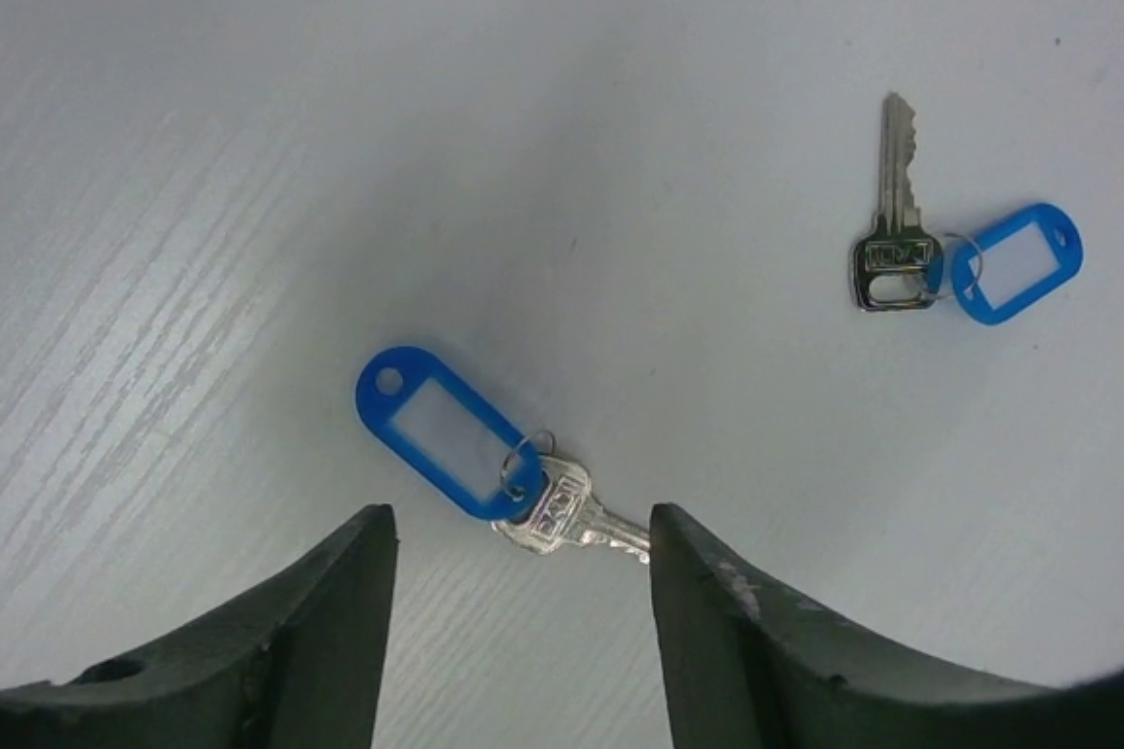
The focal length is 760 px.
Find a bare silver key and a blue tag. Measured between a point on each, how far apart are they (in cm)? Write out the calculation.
Bare silver key: at (568, 516), depth ≈ 18.5 cm
Blue tag: at (413, 403), depth ≈ 17.0 cm
Difference across the image ≈ 4.5 cm
Depth difference = 18.5 - 17.0 = 1.5 cm
Distance = sqrt(difference across the image^2 + depth difference^2) = sqrt(4.5^2 + 1.5^2) = 4.7 cm
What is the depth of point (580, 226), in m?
0.174
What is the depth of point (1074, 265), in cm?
20.1
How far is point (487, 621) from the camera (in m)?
0.186
